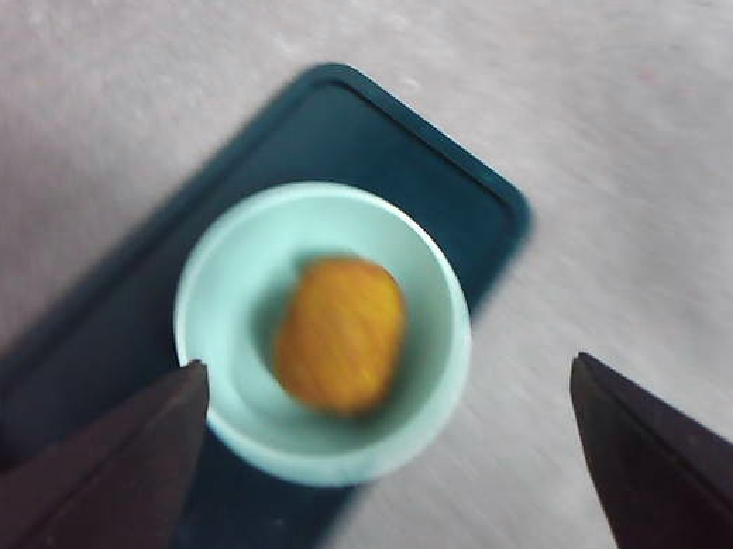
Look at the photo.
Q: How much do the fingers need to go left or right to get in line with the plate at pixel 241,335? Roughly is fine.
A: left 8 cm
Q: Camera-to-golden oval fruit at pixel 339,332 range? Roughly is fine.
A: 29 cm
Q: What's the depth to the plate at pixel 241,335? Roughly is fine.
A: 32 cm
Q: Please say if the golden oval fruit at pixel 339,332 is on the left or right of the tool.
A: left
